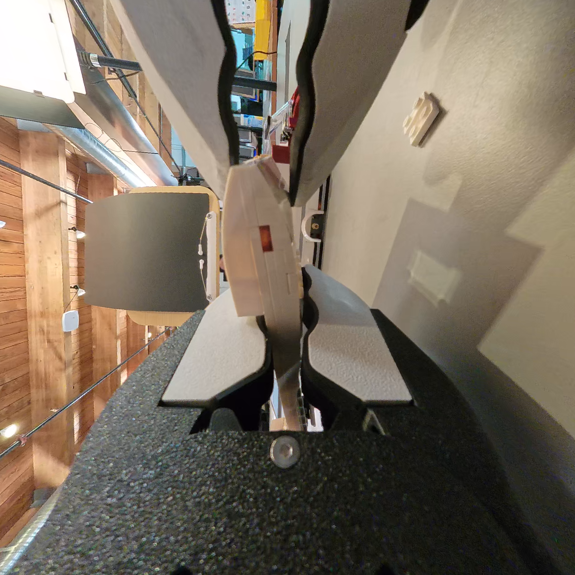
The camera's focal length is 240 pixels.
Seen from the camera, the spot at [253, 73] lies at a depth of 260.1cm.
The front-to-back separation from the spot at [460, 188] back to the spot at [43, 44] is 43.8cm.
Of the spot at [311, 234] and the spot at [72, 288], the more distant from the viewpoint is the spot at [72, 288].
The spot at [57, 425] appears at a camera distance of 295.9cm.
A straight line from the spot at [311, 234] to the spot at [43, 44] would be 79.3cm long.
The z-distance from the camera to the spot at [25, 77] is 52.0cm.
